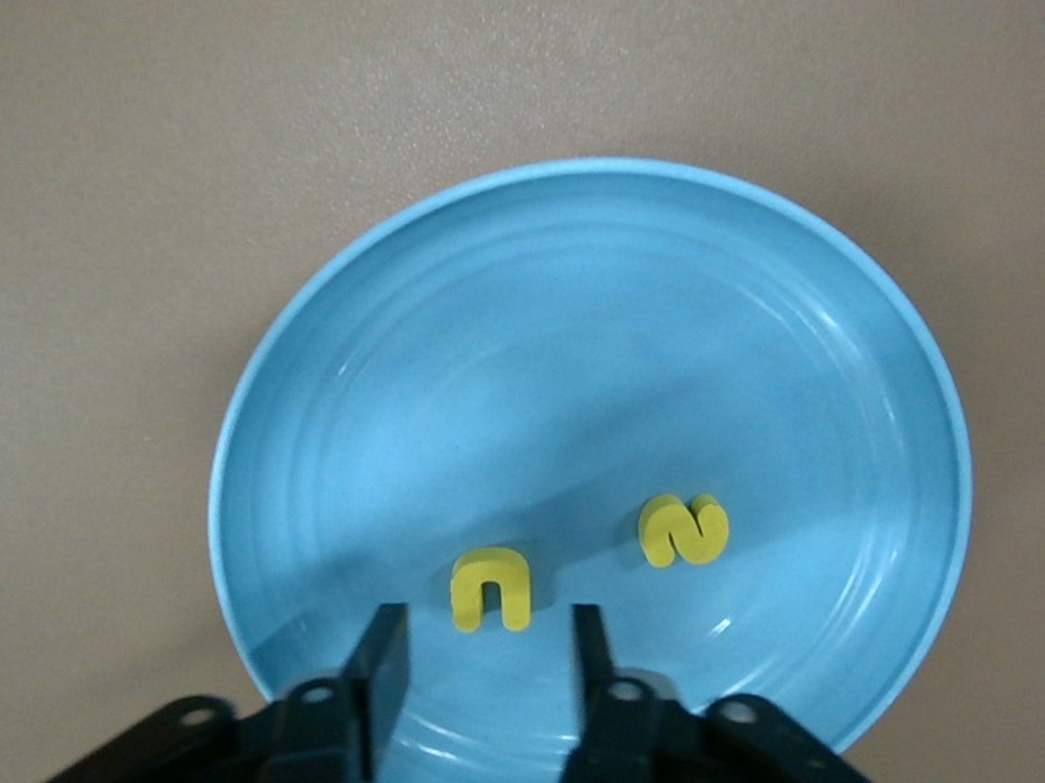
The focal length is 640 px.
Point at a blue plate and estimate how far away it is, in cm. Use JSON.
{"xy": [492, 325], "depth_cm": 16.6}
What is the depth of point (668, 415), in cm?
17.5
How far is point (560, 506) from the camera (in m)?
0.181
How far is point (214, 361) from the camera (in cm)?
17.2
